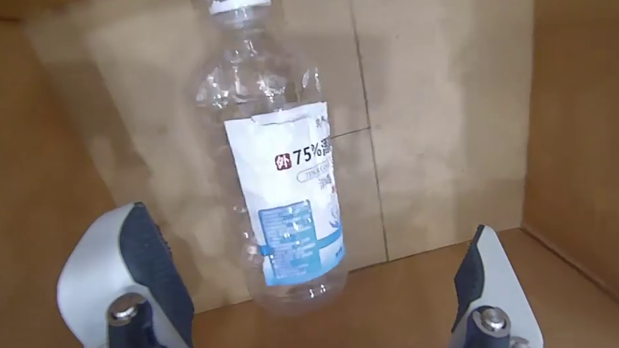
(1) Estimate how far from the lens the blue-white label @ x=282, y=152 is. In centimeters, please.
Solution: 14.8 centimeters
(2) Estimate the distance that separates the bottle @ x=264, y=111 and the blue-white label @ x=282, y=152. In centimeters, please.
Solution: 2.0 centimeters
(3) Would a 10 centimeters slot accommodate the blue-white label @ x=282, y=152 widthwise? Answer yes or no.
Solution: yes
